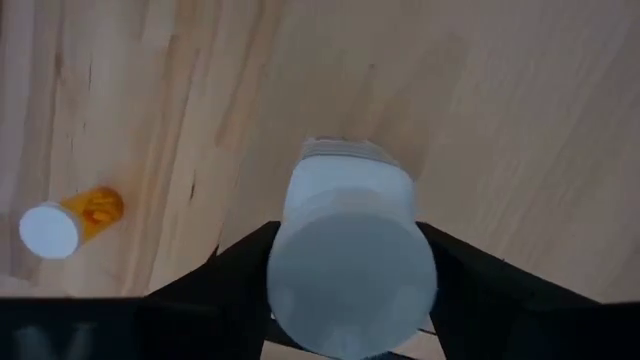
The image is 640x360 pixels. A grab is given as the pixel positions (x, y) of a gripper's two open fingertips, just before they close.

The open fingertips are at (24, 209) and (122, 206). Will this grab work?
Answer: Yes

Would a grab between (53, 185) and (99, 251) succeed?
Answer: Yes

